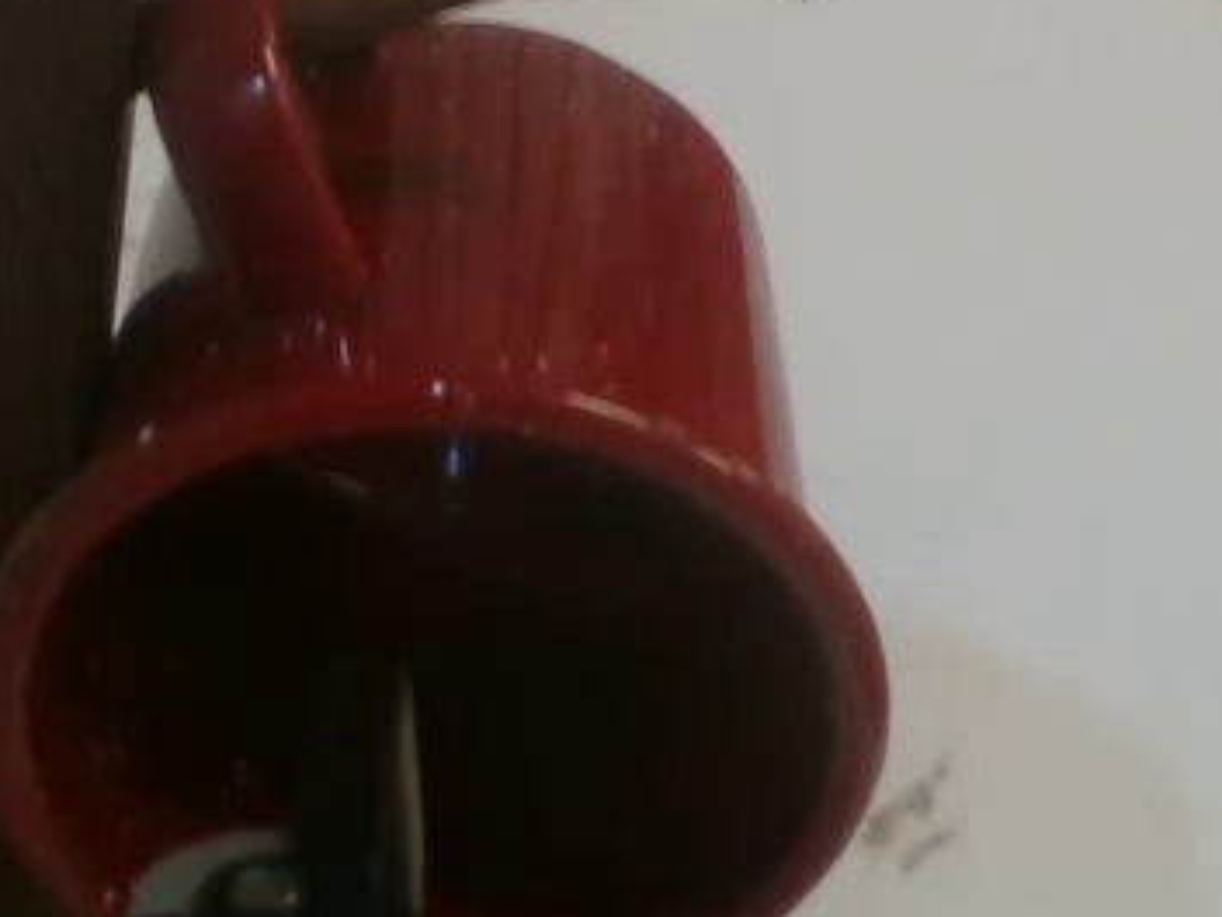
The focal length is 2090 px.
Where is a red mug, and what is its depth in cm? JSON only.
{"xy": [449, 404], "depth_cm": 20.6}
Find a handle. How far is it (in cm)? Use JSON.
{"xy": [234, 119], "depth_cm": 21.7}
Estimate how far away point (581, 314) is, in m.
0.223
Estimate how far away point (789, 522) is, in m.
0.213
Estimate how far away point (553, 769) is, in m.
0.284
